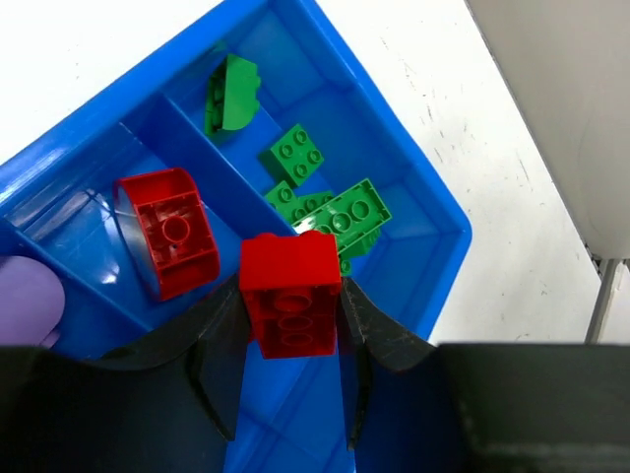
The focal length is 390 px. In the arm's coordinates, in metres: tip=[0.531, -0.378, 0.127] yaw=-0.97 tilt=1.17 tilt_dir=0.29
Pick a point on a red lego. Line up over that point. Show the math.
Red lego: pixel (290, 301)
Spot straight below the gripper: (198, 294)
Offset right in the image ≈ -0.009 m (as if seen from straight overhead; perspective puts the point's pixel right of the landing spot)
Offset up in the image ≈ -0.007 m
Image right, in the arm's axes = (cos(yaw), sin(yaw)) = (cos(-0.97), sin(-0.97)) = (0.565, -0.825)
Image up, in the arm's axes = (-sin(yaw), cos(yaw)) = (0.825, 0.565)
Move = offset right × image right + offset up × image up = -0.009 × (0.565, -0.825) + (-0.007) × (0.825, 0.565) = (-0.011, 0.003) m
Target = tip + move = (0.531, -0.378) + (-0.011, 0.003) = (0.520, -0.375) m
Length of the move = √((-0.011)² + 0.003²) = 0.011 m
Already lined up (within 0.02 m)? 0.011 < 0.02, so yes
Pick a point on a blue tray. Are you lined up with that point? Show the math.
Blue tray: pixel (438, 211)
Spot straight below the gripper: (198, 294)
Offset right in the image ≈ 0.131 m
Offset up in the image ≈ 0.055 m
Image right, in the arm's axes = (cos(yaw), sin(yaw)) = (cos(-0.97), sin(-0.97)) = (0.565, -0.825)
Image up, in the arm's axes = (-sin(yaw), cos(yaw)) = (0.825, 0.565)
Move = offset right × image right + offset up × image up = 0.131 × (0.565, -0.825) + 0.055 × (0.825, 0.565) = (0.119, -0.077) m
Target = tip + move = (0.531, -0.378) + (0.119, -0.077) = (0.650, -0.455) m
Length of the move = √(0.119² + (-0.077)²) = 0.142 m
Lined up (within 0.02 m)? 0.142 ≥ 0.02, so no
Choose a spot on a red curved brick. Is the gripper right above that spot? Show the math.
Red curved brick: pixel (169, 232)
Spot straight below the gripper: (198, 294)
Offset right in the image ≈ -0.032 m
Offset up in the image ≈ 0.026 m
Image right, in the arm's axes = (cos(yaw), sin(yaw)) = (cos(-0.97), sin(-0.97)) = (0.565, -0.825)
Image up, in the arm's axes = (-sin(yaw), cos(yaw)) = (0.825, 0.565)
Move = offset right × image right + offset up × image up = -0.032 × (0.565, -0.825) + 0.026 × (0.825, 0.565) = (0.003, 0.041) m
Target = tip + move = (0.531, -0.378) + (0.003, 0.041) = (0.534, -0.337) m
Length of the move = √(0.003² + 0.041²) = 0.041 m
Lined up (within 0.02 m)? 0.041 ≥ 0.02, so no
